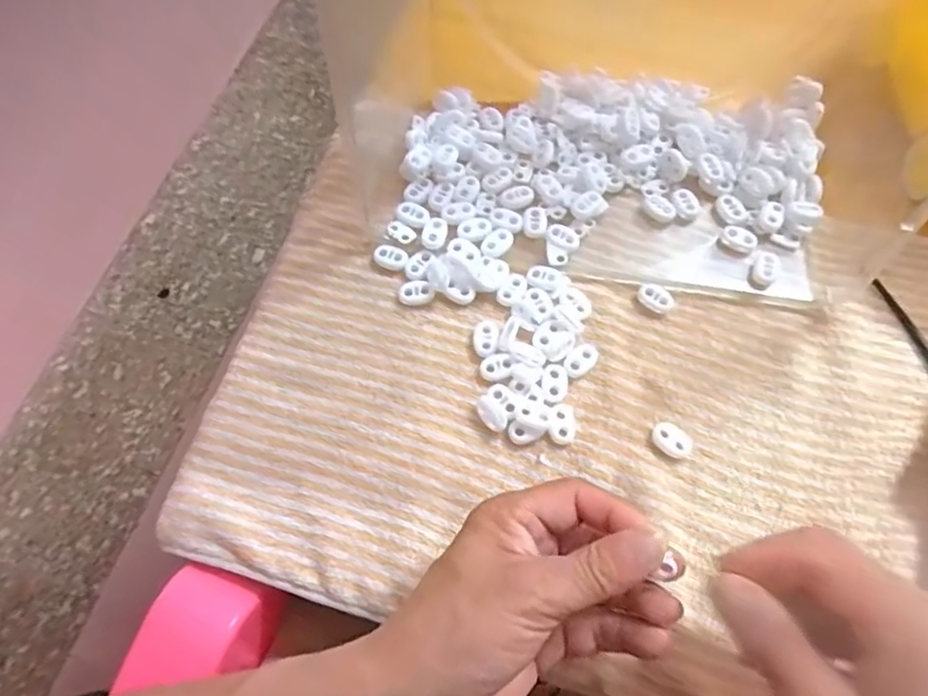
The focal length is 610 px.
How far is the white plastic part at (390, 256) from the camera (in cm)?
39.3
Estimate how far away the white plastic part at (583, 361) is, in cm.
36.2
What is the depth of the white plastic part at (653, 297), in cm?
37.8
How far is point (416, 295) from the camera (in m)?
0.379
